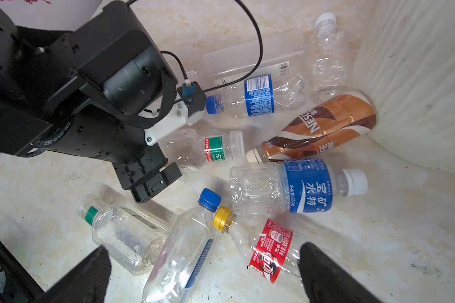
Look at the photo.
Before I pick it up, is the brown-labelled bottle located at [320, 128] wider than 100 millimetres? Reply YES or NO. NO
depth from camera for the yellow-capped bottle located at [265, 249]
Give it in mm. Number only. 221
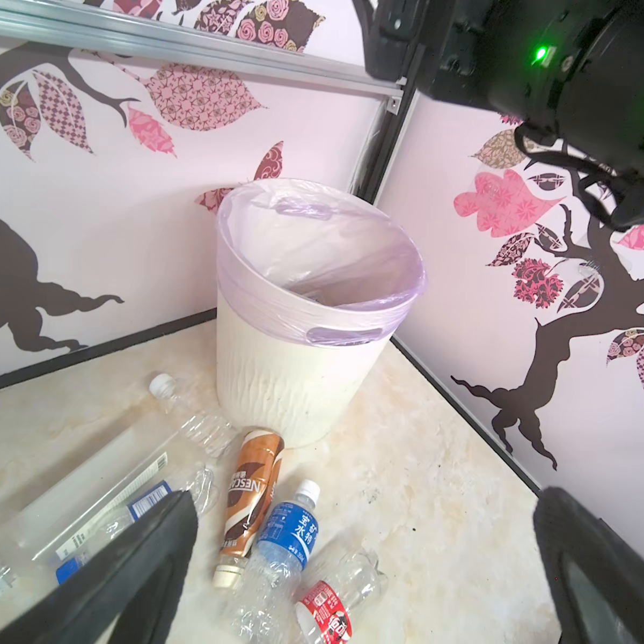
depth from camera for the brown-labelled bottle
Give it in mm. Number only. 444
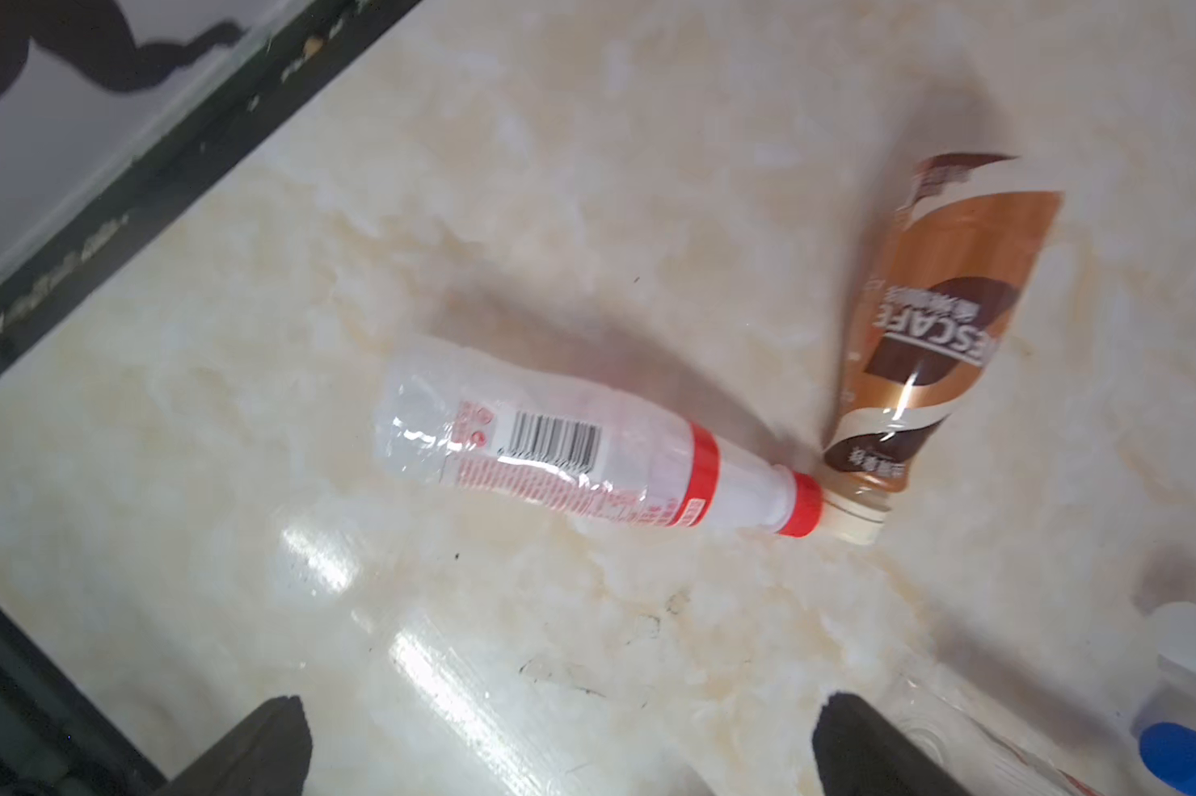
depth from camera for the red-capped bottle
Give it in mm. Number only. 219
